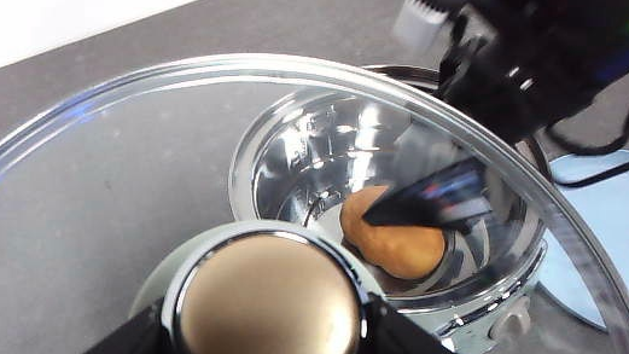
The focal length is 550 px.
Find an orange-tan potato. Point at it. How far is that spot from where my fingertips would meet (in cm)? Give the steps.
Where the fingertips would meet: at (266, 312), depth: about 13.3 cm
Orange-tan potato: at (407, 251), depth: about 42.0 cm
Forward = object depth - fingertip depth = 42.0 - 13.3 = 28.7 cm
Right of the fingertips: about 10.8 cm
Down from the fingertips: about 1.2 cm
Total distance = sqrt(forward^2 + right^2 + down^2) = sqrt(28.7^2 + 10.8^2 + 1.2^2) = 30.7 cm
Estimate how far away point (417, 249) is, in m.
0.419
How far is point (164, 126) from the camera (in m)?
0.667
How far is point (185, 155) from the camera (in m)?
0.628
